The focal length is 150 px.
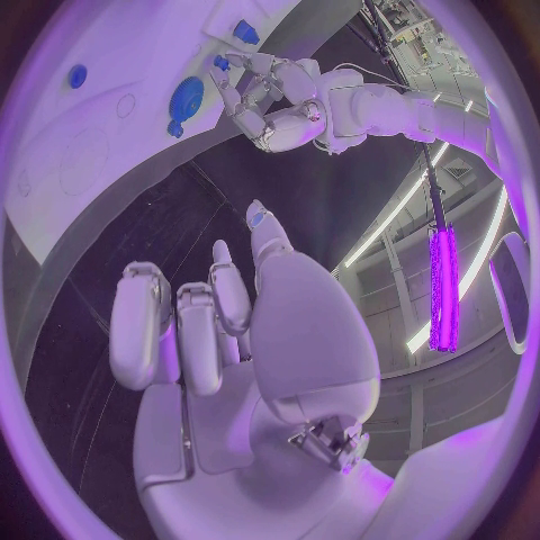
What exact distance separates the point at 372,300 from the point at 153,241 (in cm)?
325.3

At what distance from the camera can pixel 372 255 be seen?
262.6 centimetres

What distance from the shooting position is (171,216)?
666 mm

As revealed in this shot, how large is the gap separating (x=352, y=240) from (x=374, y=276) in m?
2.112

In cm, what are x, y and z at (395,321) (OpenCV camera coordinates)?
(224.9, 71.6, 197.2)

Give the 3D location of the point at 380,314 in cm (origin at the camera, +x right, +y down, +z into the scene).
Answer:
(211.2, 65.9, 223.4)

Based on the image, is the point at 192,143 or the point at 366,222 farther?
the point at 366,222

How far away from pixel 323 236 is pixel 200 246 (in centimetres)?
86.0

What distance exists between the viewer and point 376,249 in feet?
8.586

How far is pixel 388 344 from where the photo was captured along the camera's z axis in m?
1.912

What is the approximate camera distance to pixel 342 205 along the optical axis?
927 millimetres

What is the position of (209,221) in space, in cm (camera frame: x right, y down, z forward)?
(-31.7, -22.3, 82.6)

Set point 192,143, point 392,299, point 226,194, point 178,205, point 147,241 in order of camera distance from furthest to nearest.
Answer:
point 392,299
point 226,194
point 178,205
point 147,241
point 192,143

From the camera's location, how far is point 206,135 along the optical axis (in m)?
0.298

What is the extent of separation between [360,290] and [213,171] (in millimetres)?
3115

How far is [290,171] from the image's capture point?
2.631 ft

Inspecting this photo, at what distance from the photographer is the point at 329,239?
3.627ft

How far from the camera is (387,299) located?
2.223 m

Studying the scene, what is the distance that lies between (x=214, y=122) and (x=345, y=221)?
40.01 inches

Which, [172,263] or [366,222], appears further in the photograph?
[366,222]

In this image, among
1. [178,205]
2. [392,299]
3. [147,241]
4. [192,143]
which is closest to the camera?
[192,143]

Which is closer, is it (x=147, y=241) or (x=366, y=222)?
(x=147, y=241)

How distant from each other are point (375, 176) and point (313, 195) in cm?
45.7
